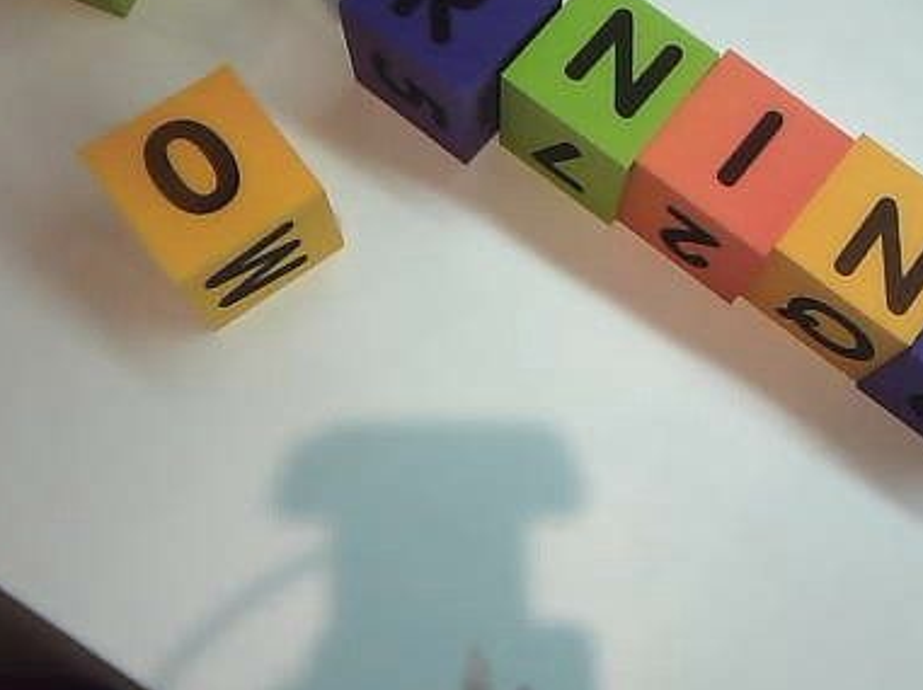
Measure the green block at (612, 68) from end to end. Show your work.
Physical span ~ 6.5 cm
Opposite edges: (541, 169), (655, 10)
Span in pixels = sqrt((655 - 541)**2 + (169 - 10)**2) = 196 px
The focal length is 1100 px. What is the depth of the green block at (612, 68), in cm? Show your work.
Distance = focal length * physical span / span in pixels = 1100 * 6.5 / 196 = 36.5 cm
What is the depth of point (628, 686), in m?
0.341
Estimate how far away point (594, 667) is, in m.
0.342
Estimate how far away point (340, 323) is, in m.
0.362
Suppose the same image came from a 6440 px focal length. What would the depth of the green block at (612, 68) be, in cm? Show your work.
Distance = focal length * physical span / span in pixels = 6440 * 6.5 / 196 = 213.6 cm
